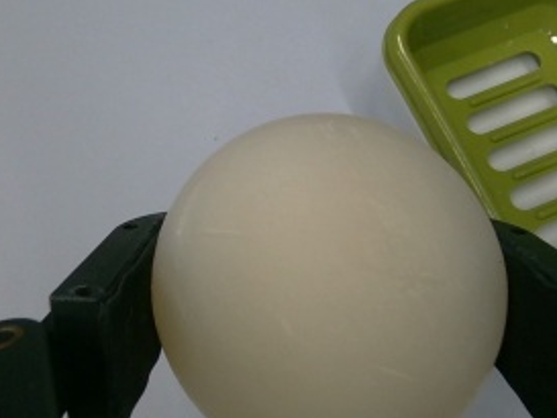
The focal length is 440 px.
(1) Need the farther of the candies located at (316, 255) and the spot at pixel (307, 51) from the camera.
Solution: not visible
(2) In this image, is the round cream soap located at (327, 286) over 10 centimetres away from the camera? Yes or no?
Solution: no
